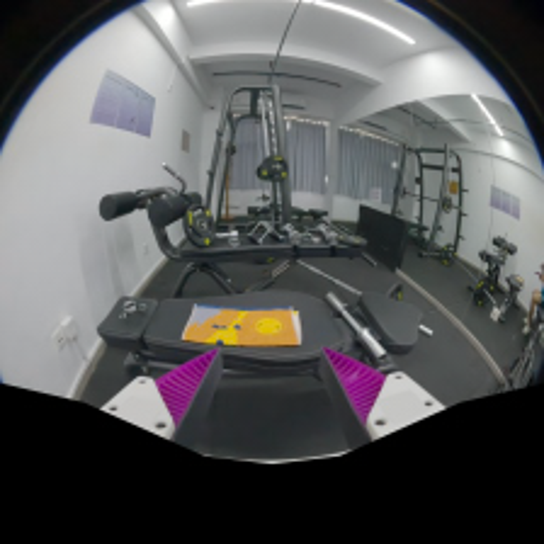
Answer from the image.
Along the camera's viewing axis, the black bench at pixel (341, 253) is 1286mm out.
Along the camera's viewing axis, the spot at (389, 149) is 4564mm out.
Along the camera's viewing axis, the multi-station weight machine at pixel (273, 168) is 2249mm out.
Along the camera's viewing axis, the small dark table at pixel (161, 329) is 628mm out.
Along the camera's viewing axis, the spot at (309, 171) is 4795mm out.
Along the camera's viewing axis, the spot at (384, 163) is 4753mm out.
